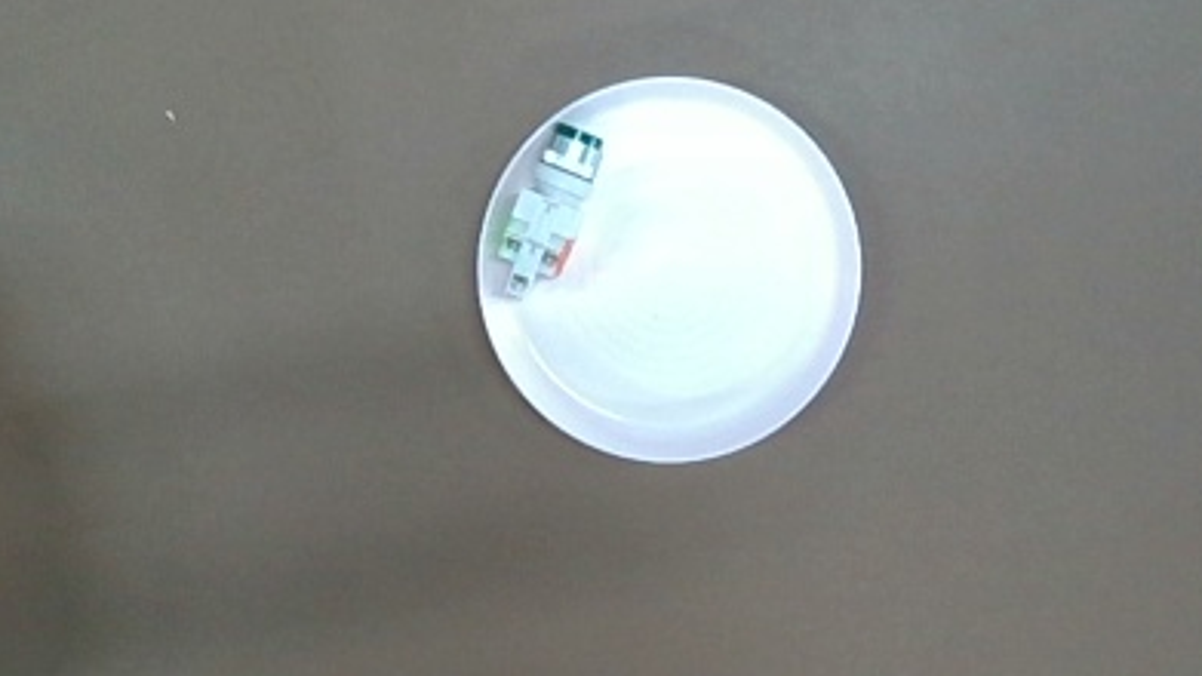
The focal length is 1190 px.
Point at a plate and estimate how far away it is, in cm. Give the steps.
Location: (720, 327)
Endpoints: (478, 270), (862, 270)
Apparent size = 862 - 478 = 384 px
True size: about 18.5 cm
Depth = focal length * true size / apparent size = 1190 * 18.5 / 384 = 57.3 cm
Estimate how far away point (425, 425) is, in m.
0.602
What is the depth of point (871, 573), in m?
0.622
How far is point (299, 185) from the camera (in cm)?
57.7
